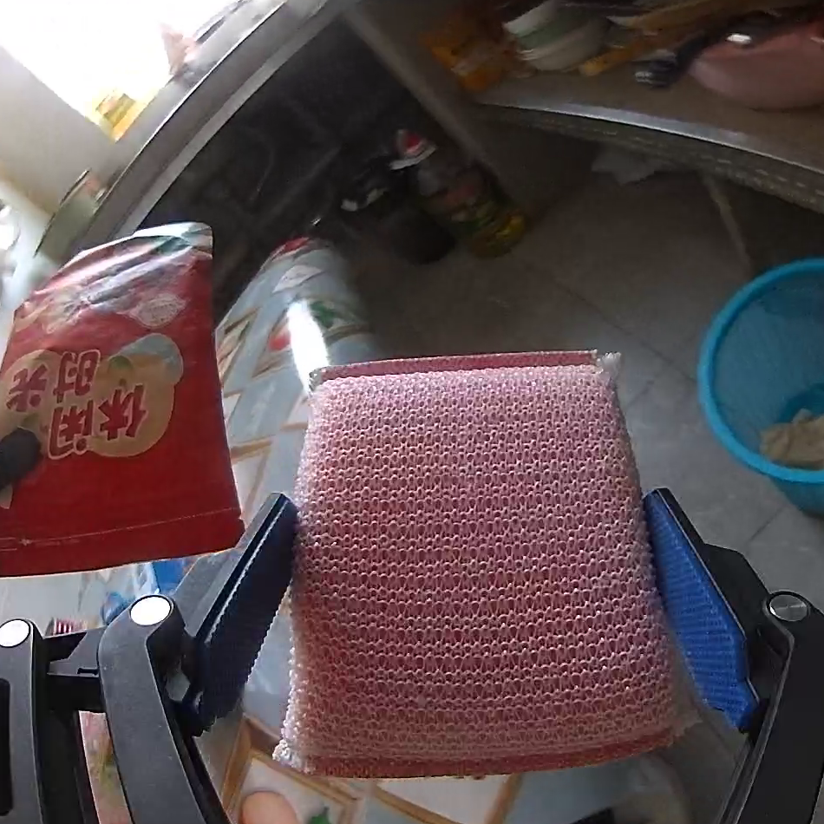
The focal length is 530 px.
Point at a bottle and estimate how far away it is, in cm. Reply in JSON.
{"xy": [457, 189], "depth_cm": 112.3}
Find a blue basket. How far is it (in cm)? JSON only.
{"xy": [818, 334], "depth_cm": 53.3}
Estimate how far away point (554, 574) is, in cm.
10.1
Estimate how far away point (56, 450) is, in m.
0.173
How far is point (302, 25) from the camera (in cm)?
97.8
